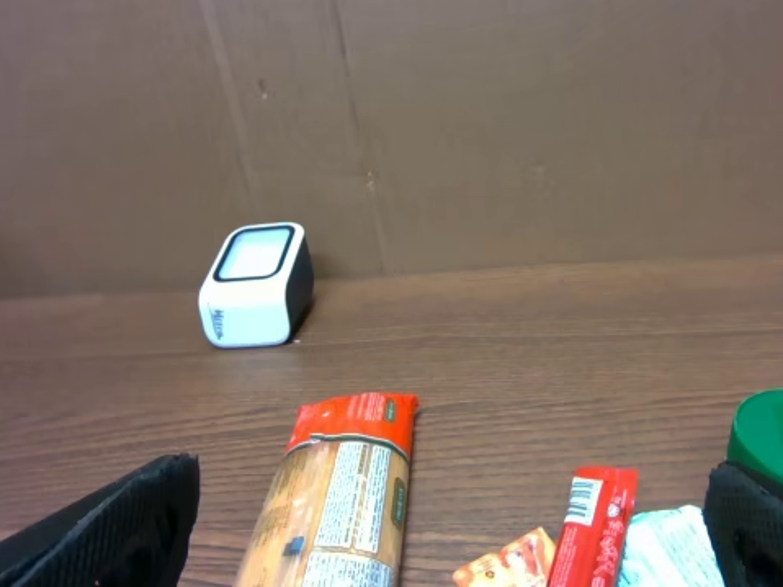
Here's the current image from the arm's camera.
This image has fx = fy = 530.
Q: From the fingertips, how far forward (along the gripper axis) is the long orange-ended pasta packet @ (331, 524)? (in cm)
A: The long orange-ended pasta packet @ (331, 524) is 12.7 centimeters ahead.
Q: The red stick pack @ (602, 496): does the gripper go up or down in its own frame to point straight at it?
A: In the gripper's own frame, the vertical direction toward the red stick pack @ (602, 496) is down.
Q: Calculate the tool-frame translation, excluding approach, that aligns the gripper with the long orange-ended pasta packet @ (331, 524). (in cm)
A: The alignment correction needed for the long orange-ended pasta packet @ (331, 524) in the gripper's frame is 6.5 centimeters left and 15.4 centimeters down.
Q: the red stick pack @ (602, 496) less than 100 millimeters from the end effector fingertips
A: No
